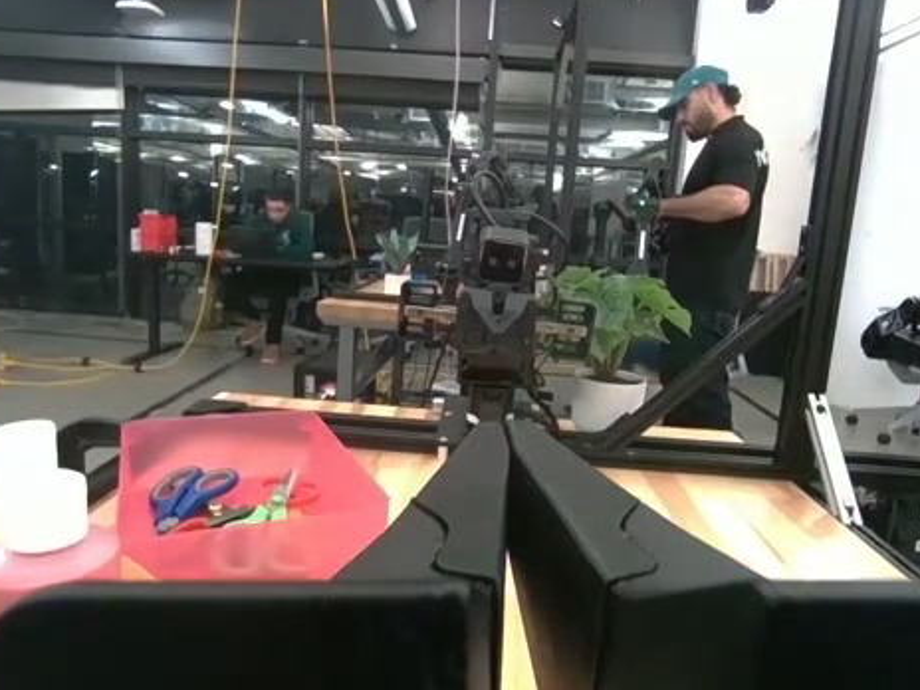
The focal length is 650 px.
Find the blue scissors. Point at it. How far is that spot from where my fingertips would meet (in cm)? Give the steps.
Where the fingertips would meet: at (511, 452), depth ~ 11.0 cm
Blue scissors: at (191, 488), depth ~ 59.1 cm
Forward = object depth - fingertip depth = 59.1 - 11.0 = 48.1 cm
Right of the fingertips ~ -25.1 cm
Down from the fingertips ~ 11.8 cm
Total distance = sqrt(forward**2 + right**2 + down**2) = sqrt(48.1**2 + (-25.1)**2 + 11.8**2) = 55.5 cm
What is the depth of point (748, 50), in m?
3.657
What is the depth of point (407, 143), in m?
4.465
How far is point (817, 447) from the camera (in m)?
0.704
